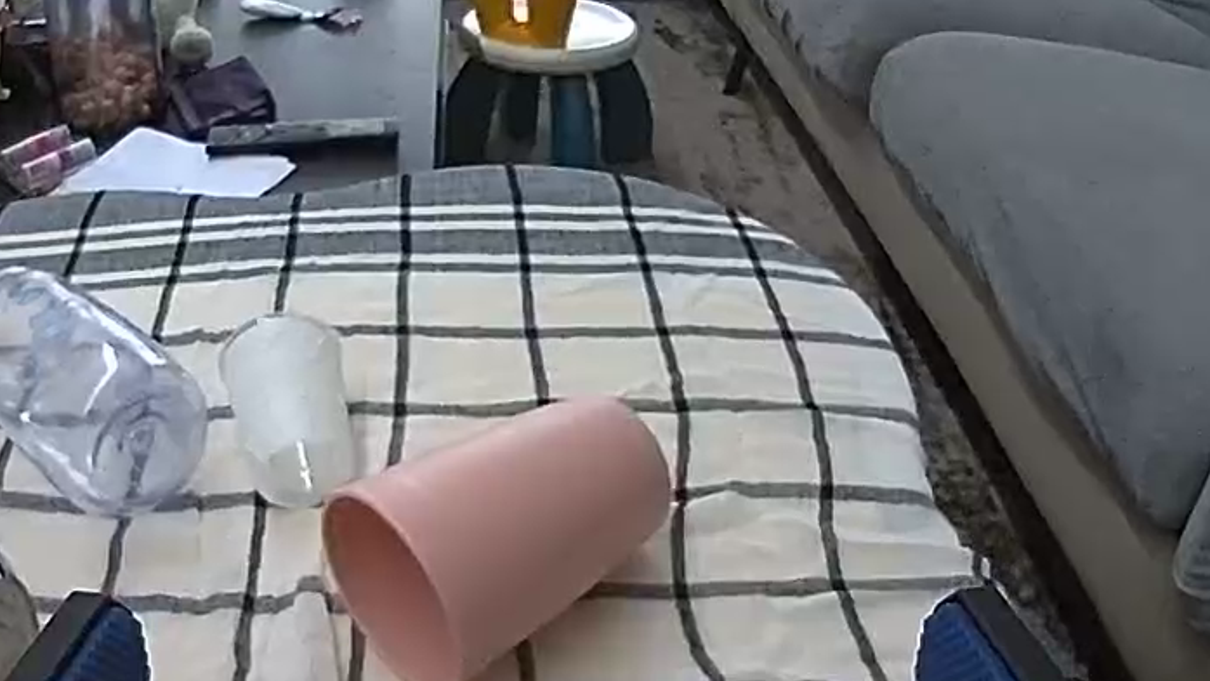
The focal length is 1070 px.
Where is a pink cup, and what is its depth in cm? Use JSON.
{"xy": [452, 556], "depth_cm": 30.7}
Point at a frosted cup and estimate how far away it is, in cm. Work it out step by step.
Position in the image: (278, 367)
Edges: (275, 316), (303, 506)
Size in pixels = √((303 − 275)² + (506 − 316)²) = 192 px
Physical size ≈ 7.7 cm
Distance from the camera = focal length × physical size ÷ size in pixels = 1070 × 7.7 ÷ 192 = 42.9 cm
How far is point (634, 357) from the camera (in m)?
0.487
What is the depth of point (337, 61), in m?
1.002
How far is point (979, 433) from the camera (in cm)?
114.6
